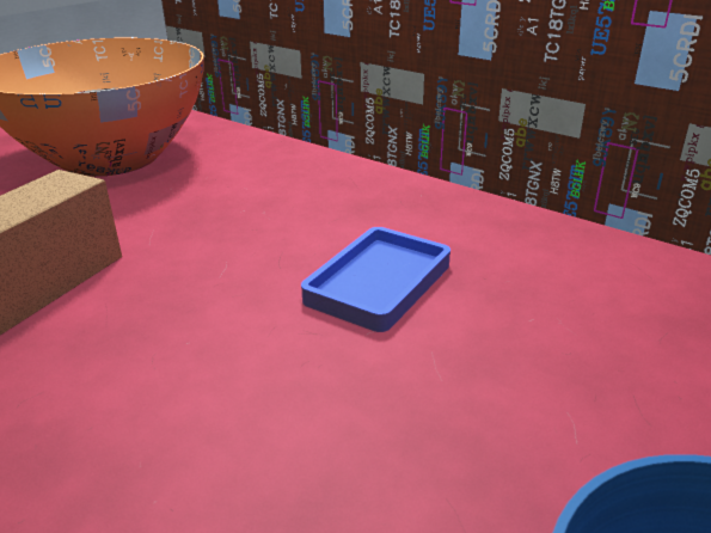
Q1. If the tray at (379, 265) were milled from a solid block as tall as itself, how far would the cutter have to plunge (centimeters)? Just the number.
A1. 1.0

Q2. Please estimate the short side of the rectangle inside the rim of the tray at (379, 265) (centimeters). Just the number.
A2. 6.2

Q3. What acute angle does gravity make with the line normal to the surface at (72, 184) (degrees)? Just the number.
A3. 0

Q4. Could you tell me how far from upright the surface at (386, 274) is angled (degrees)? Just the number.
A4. 90

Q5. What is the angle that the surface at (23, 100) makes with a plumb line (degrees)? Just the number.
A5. 6

